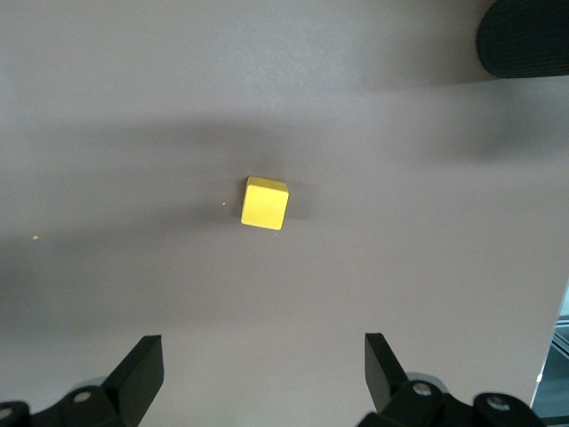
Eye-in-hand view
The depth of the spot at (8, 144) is 0.404m.
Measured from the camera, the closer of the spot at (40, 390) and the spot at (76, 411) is the spot at (76, 411).
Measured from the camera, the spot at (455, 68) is 0.423m away.
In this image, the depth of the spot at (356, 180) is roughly 0.459m.
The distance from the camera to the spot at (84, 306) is 0.481m.
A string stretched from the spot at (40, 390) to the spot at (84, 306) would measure 0.169m.
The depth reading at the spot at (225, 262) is 0.480m.
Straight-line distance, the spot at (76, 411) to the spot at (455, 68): 0.486m.
